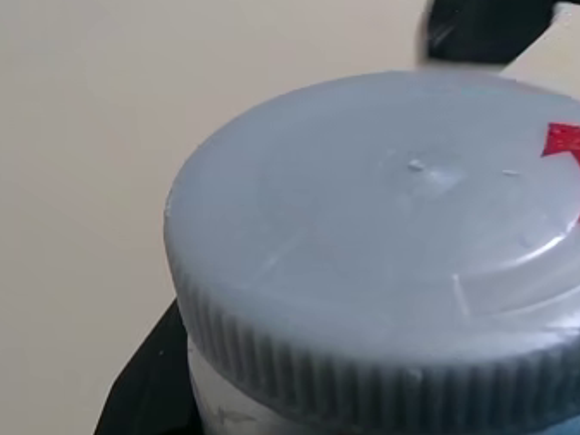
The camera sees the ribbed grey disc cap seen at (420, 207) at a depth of 0.069 m.
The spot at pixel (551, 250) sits 0.064 m from the camera.
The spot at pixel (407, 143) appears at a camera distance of 0.079 m.
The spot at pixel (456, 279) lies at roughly 0.062 m from the camera.
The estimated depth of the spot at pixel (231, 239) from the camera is 0.070 m.
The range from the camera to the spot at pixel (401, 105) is 0.086 m.
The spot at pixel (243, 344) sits 0.064 m from the camera.
